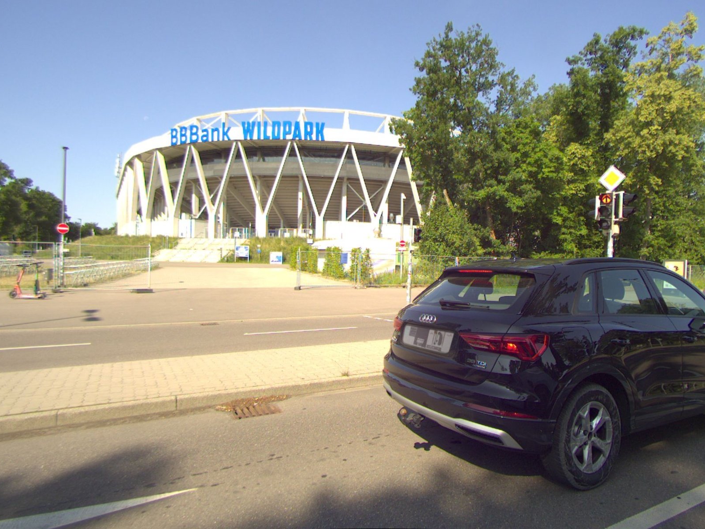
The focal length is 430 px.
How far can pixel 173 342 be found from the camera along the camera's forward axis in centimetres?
843

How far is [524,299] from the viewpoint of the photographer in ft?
9.80

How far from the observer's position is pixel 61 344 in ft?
27.3

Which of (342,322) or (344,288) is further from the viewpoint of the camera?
(344,288)

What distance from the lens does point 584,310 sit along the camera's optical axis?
3113mm

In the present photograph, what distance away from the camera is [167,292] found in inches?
736

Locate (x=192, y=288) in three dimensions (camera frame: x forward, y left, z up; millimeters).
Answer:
(20526, 7333, -1090)

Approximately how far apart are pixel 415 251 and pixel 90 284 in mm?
20113

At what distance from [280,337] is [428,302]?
602cm

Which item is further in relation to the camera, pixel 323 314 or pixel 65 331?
pixel 323 314

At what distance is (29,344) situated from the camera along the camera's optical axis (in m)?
8.53

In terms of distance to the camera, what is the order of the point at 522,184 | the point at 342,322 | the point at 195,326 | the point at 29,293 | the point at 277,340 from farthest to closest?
1. the point at 522,184
2. the point at 29,293
3. the point at 342,322
4. the point at 195,326
5. the point at 277,340

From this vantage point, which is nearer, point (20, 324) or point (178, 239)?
point (20, 324)

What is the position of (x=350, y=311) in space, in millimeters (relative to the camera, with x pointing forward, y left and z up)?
(14808, 55, -1548)

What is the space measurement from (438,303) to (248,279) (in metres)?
24.9

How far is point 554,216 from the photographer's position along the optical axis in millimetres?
33781

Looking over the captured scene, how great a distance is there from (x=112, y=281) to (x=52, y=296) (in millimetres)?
7065

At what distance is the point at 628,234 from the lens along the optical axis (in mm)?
39913

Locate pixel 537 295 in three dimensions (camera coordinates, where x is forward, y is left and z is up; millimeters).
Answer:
(2917, -1279, -203)

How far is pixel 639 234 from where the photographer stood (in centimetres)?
3446

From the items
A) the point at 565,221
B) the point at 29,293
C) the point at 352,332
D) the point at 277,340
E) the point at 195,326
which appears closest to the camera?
the point at 277,340

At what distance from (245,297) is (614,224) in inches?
1459

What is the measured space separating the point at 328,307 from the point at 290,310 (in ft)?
5.24
